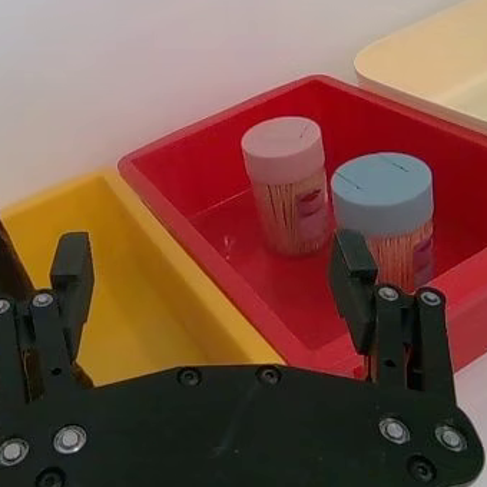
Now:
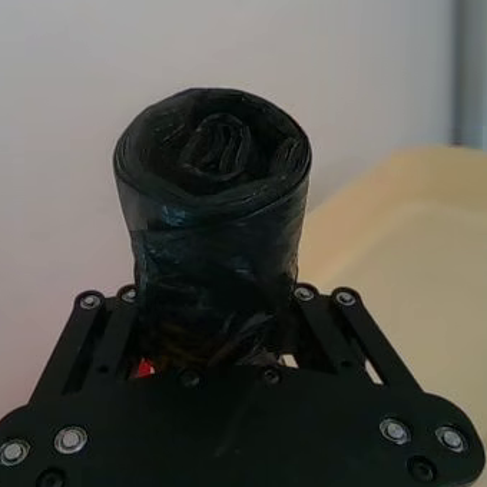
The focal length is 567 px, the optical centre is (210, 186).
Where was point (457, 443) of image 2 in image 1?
on the gripper
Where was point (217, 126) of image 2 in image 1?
moved
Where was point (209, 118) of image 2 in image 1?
moved
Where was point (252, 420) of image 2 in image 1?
on the gripper
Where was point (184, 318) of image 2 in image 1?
moved
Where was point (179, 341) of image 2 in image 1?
moved
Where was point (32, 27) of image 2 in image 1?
out of view
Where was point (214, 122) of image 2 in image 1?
moved
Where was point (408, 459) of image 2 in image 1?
on the gripper
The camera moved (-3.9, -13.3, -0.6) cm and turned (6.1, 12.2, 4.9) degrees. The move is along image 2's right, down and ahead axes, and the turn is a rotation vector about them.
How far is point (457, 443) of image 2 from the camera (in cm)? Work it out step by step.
Match in image 1: it moves with the camera, so can't triangulate
Depth ≈ 10.8 cm
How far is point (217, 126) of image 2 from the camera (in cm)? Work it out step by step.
Match in image 1: it moved, so can't triangulate
Depth ≈ 14.0 cm
